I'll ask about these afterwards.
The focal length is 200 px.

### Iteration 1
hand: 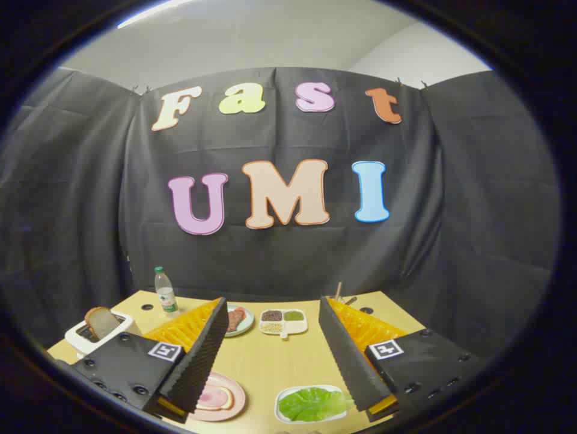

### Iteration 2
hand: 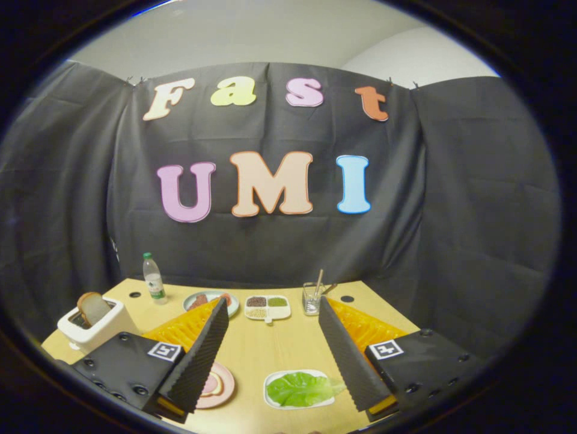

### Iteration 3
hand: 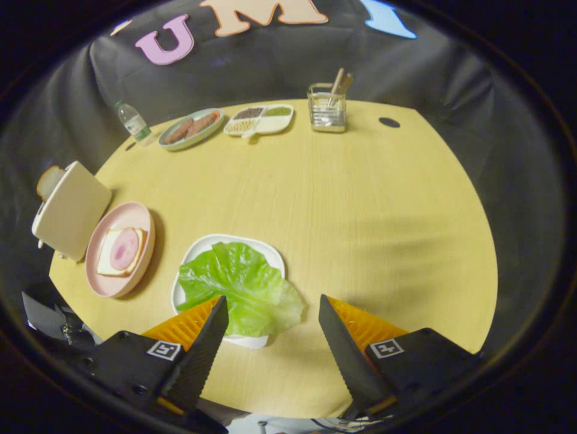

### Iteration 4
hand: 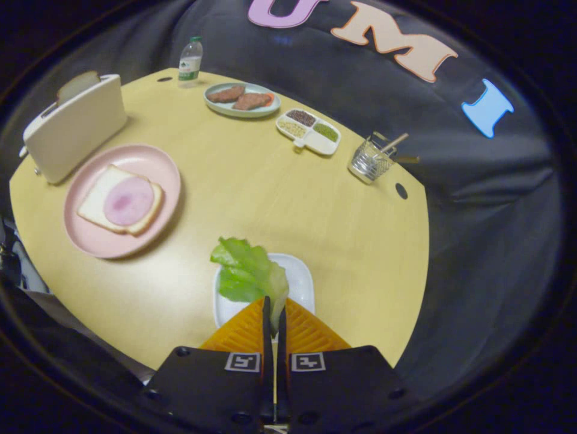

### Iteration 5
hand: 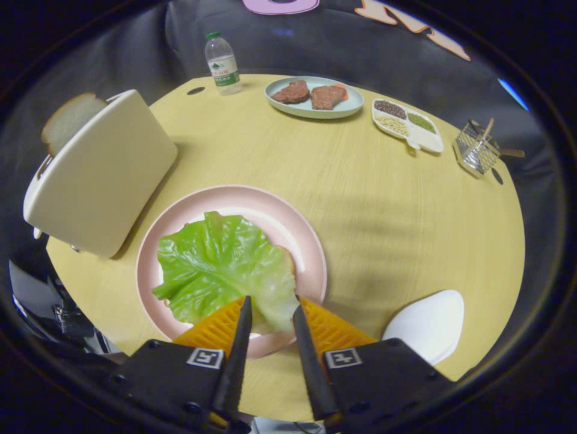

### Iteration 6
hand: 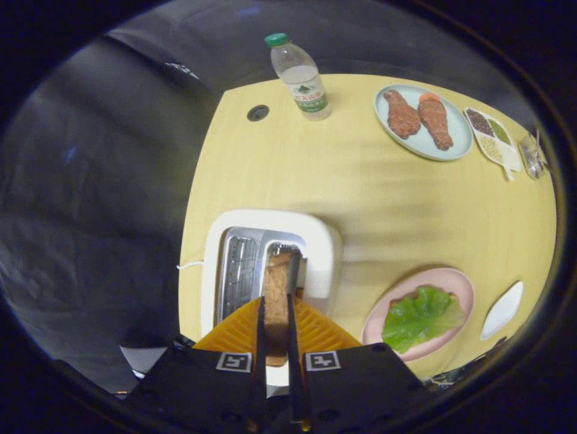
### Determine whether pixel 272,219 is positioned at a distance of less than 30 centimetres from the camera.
Yes.

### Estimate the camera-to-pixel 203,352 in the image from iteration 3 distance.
7.1 centimetres.

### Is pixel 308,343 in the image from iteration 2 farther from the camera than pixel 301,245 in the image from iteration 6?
Yes.

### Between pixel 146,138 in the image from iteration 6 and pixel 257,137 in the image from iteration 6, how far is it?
35.4 centimetres.

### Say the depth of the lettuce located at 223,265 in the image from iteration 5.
17.0 centimetres.

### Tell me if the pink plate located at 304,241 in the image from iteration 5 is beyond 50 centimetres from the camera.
No.

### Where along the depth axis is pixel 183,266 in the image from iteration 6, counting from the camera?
38.1 centimetres.

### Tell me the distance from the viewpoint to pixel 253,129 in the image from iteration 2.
82.4 centimetres.

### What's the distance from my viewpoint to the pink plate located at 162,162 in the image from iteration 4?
25.6 centimetres.

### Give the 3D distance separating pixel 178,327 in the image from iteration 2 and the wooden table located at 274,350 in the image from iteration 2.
46.8 centimetres.

